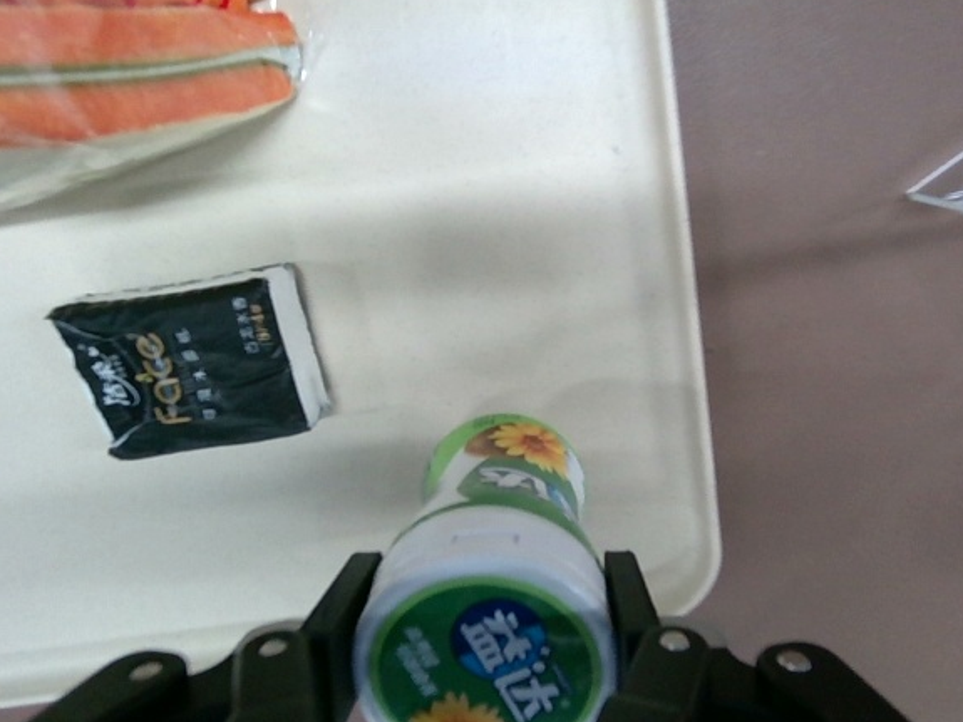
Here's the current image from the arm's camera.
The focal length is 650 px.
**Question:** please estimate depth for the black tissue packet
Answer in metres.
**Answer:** Along the camera's viewing axis, the black tissue packet is 0.202 m out.

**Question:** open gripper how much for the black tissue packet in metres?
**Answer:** The physical width of the black tissue packet comes out to 0.070 m.

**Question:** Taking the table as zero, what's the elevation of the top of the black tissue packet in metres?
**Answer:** The top of the black tissue packet is 0.036 m above the table.

